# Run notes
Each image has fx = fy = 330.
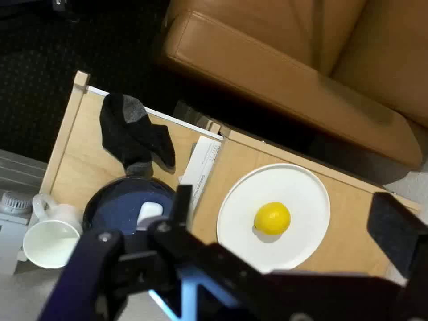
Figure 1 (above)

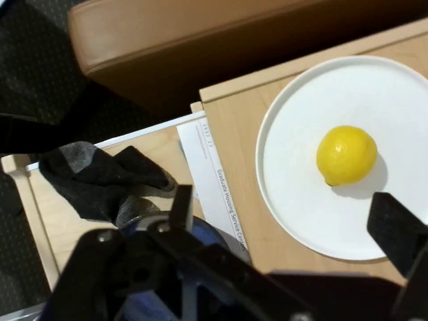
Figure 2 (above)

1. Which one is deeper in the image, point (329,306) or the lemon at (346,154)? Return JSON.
{"answer": "lemon at (346,154)"}
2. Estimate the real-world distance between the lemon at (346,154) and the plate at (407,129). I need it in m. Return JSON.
{"answer_m": 0.120}
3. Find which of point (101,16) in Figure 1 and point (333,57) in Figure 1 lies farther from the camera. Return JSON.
{"answer": "point (101,16) in Figure 1"}
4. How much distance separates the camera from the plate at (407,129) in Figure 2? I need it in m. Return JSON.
{"answer_m": 0.419}
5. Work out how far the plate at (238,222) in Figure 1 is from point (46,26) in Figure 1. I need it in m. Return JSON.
{"answer_m": 0.965}
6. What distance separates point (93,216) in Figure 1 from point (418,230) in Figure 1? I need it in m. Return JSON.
{"answer_m": 0.603}
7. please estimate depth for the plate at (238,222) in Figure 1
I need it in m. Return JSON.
{"answer_m": 0.712}
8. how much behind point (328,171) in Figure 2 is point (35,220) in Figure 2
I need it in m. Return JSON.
{"answer_m": 0.108}
